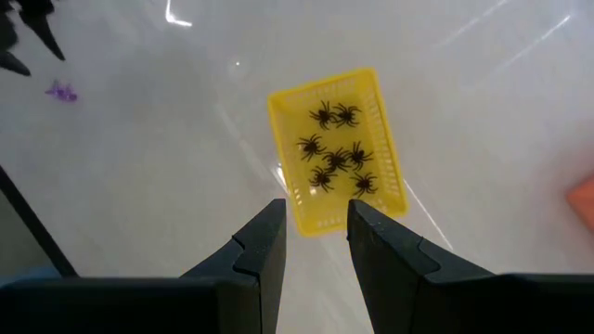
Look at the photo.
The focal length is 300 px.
Is the closest approach of the TCP's axis to the black toy spider at (x=310, y=144) within 3 cm?
(A) Yes
(B) No
=> (B)
How far away along the pointing direction is the black toy spider at (x=310, y=144) from the gripper fingertips?
(A) 51.6 cm
(B) 24.9 cm
=> (B)
How far away from the fingertips is the yellow basket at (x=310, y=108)?
(A) 26.2 cm
(B) 37.8 cm
=> (A)
